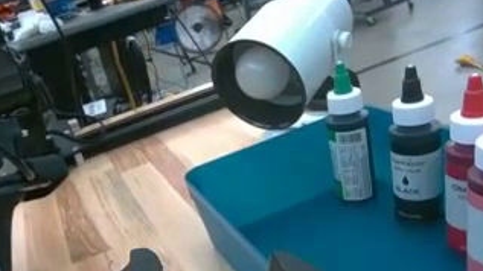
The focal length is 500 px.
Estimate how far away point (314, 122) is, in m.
0.45
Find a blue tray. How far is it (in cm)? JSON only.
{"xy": [270, 209], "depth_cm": 45.9}
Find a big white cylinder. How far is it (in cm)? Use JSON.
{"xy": [300, 26], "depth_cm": 50.5}
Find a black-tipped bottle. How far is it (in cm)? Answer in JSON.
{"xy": [416, 174], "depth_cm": 36.5}
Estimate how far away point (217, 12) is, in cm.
446.8
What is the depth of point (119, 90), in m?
2.06
